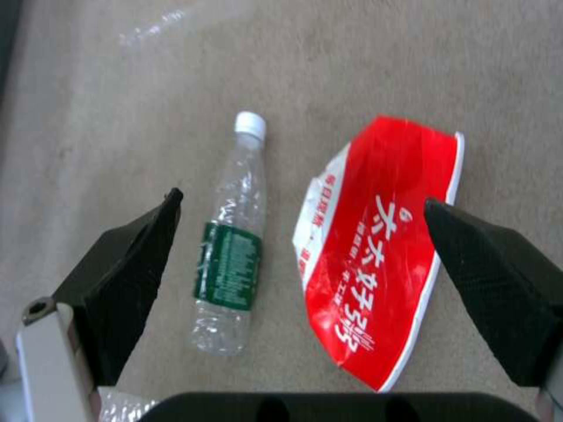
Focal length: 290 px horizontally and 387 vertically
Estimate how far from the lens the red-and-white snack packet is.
about 20.8 centimetres
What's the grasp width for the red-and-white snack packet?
about 10.2 centimetres
